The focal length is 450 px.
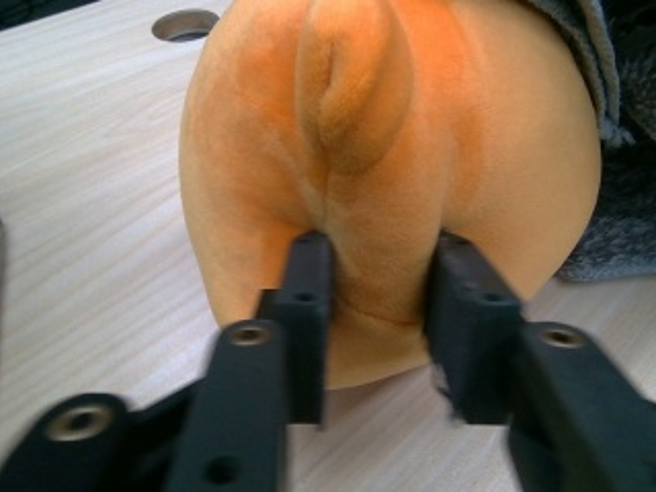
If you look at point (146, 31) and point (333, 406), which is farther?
point (146, 31)

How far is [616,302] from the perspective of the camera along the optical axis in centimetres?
17.8

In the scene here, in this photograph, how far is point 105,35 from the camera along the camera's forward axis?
324 mm

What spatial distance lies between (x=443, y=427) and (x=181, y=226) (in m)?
0.142

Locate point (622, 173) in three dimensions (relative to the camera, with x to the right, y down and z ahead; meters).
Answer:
(0.138, -0.034, 0.204)

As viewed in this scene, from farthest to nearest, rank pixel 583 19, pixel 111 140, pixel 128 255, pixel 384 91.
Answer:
1. pixel 111 140
2. pixel 128 255
3. pixel 583 19
4. pixel 384 91

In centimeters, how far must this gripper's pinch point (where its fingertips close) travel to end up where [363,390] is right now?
6.4

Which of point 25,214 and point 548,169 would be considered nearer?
point 548,169

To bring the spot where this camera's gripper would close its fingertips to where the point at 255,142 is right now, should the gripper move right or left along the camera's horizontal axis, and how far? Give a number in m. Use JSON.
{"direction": "left", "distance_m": 0.028}

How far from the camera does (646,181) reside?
0.199m

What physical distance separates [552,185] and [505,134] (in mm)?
22

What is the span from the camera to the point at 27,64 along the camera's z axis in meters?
0.302

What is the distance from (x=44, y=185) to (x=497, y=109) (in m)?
0.222

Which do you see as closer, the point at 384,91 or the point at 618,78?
the point at 384,91

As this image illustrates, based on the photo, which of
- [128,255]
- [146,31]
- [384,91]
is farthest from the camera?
[146,31]

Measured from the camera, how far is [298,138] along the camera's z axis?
0.093 metres

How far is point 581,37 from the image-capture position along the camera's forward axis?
0.113 meters

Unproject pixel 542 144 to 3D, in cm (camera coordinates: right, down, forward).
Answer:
(5.5, -2.6, 11.3)

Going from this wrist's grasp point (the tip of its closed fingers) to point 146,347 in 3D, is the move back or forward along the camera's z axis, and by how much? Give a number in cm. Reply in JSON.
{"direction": "forward", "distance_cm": 5.9}

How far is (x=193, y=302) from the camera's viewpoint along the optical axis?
18.4cm

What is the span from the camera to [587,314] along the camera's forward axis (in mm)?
175

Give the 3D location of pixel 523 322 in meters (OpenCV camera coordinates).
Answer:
(0.033, 0.013, 0.073)

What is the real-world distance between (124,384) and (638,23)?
19.6 centimetres

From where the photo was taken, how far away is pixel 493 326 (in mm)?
73

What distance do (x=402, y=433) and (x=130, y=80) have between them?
0.868 feet

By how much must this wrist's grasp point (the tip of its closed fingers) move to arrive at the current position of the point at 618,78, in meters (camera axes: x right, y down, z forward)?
(0.069, -0.055, 0.009)
